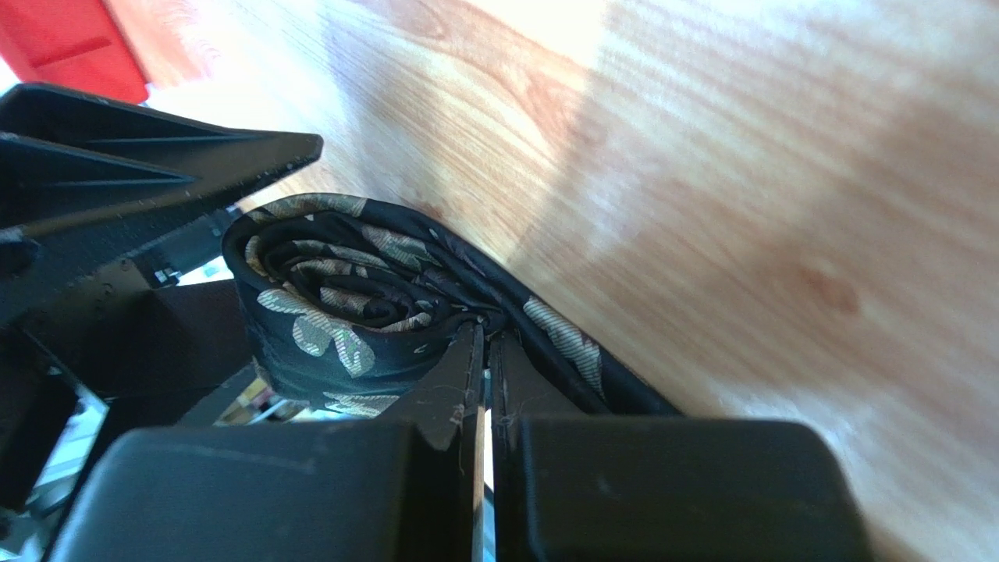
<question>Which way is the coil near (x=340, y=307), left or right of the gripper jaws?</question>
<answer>Left.</answer>
